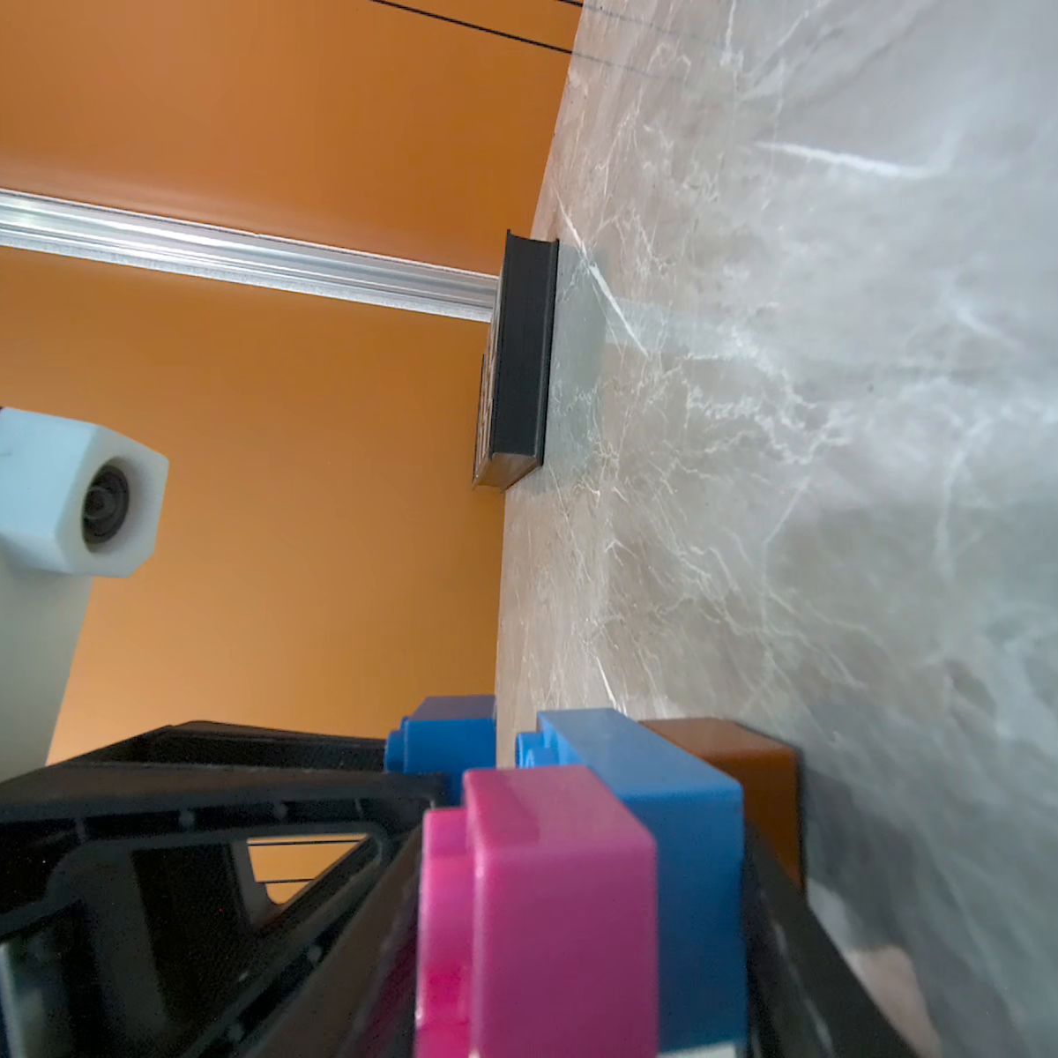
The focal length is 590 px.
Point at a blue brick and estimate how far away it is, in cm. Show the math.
Pixel: (443, 740)
Edges: (385, 750), (495, 750)
Size in pixels = 495 - 385 = 110 px
Real size ≈ 2.6 cm
Depth = focal length * real size / size in pixels = 590 * 2.6 / 110 = 13.9 cm
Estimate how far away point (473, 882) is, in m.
0.062
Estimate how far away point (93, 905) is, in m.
0.107
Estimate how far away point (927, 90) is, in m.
0.089
